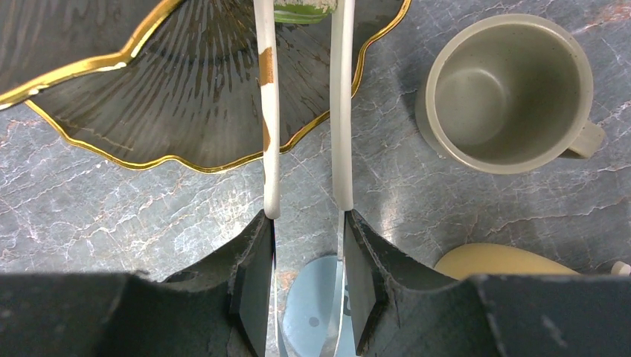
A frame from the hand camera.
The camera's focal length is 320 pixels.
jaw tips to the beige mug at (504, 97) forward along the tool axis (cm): 6.6
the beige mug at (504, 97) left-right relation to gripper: right
